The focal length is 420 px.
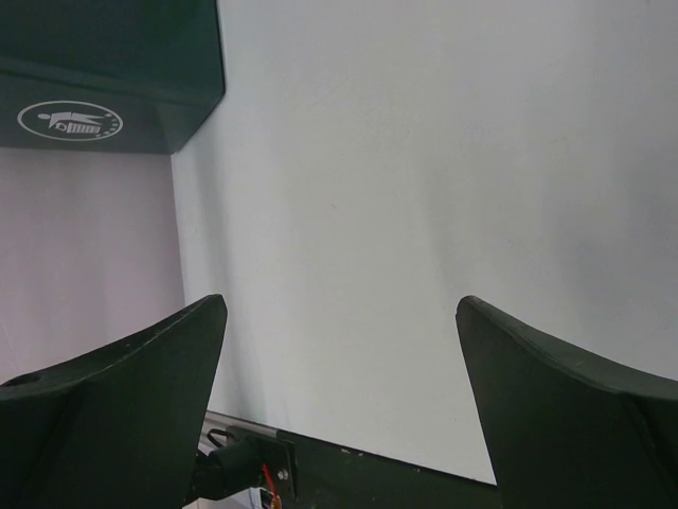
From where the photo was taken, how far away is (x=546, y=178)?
0.860 feet

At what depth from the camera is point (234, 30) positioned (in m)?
0.599

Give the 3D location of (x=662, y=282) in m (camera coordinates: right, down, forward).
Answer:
(0.169, 0.013, 0.217)

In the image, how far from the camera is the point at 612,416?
0.062 m

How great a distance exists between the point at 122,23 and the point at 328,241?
41.6 centimetres

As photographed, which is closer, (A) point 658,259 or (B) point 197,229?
(A) point 658,259

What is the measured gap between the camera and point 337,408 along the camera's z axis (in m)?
0.446

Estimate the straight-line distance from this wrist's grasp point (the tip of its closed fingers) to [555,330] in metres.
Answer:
0.179

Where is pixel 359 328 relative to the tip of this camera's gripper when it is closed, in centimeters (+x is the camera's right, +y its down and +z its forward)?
(1.7, 5.3, 26.1)

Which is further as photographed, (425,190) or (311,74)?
(311,74)

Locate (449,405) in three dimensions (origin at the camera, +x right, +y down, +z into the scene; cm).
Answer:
(8.4, 11.8, 32.9)

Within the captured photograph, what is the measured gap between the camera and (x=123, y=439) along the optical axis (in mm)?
83

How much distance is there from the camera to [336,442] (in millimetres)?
450

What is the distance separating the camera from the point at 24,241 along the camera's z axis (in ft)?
2.359

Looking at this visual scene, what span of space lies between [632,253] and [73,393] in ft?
0.856

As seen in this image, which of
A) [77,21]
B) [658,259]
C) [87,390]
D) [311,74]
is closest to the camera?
[87,390]

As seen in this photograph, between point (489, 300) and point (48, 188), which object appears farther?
point (48, 188)

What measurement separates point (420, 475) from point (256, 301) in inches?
12.52

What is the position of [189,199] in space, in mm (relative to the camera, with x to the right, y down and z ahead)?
(-293, -108, 783)

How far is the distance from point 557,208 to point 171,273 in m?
0.782

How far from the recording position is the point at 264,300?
0.562 m

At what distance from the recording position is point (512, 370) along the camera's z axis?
3.94 inches

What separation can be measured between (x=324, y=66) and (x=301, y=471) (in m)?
0.469

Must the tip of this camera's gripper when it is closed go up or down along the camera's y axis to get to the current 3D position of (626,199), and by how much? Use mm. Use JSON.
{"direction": "up", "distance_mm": 49}

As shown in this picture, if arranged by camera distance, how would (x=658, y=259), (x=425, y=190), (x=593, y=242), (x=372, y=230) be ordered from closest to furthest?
(x=658, y=259) → (x=593, y=242) → (x=425, y=190) → (x=372, y=230)

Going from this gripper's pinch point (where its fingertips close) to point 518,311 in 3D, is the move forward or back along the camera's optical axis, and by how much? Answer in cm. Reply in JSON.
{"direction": "forward", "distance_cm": 13.1}

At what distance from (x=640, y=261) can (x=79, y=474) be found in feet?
0.858
